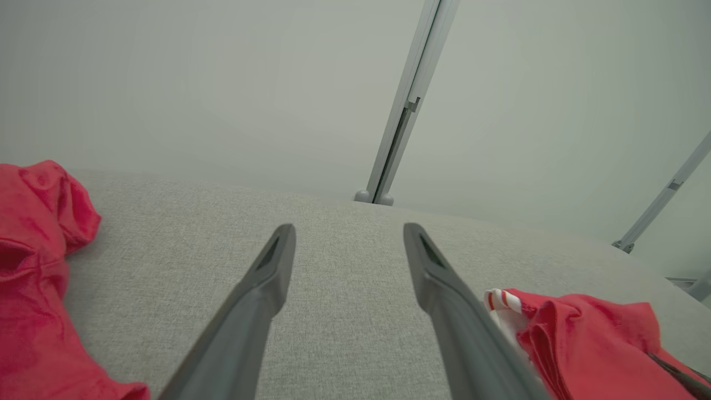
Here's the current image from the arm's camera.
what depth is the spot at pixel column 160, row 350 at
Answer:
The spot at pixel column 160, row 350 sits about 15.6cm away.
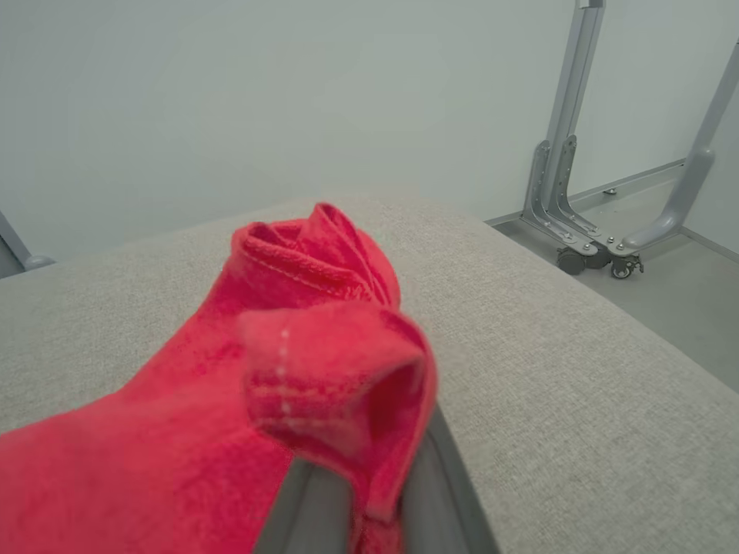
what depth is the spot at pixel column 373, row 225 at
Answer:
The spot at pixel column 373, row 225 sits about 31.2cm away.
